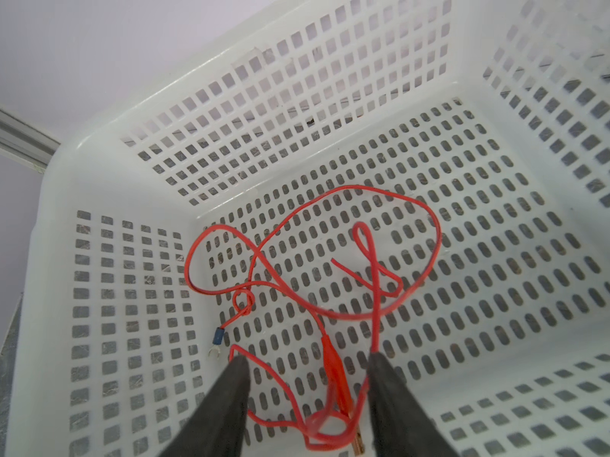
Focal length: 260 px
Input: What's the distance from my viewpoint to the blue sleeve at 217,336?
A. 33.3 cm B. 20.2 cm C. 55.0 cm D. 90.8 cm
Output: B. 20.2 cm
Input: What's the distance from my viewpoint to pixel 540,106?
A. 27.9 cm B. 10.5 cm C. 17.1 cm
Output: C. 17.1 cm
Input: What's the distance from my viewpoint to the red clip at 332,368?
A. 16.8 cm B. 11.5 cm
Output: A. 16.8 cm
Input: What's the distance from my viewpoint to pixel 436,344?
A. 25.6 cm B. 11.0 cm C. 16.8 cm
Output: C. 16.8 cm
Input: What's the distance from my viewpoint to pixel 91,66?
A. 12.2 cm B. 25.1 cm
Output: B. 25.1 cm
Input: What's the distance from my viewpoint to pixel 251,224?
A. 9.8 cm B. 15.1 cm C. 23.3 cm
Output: C. 23.3 cm
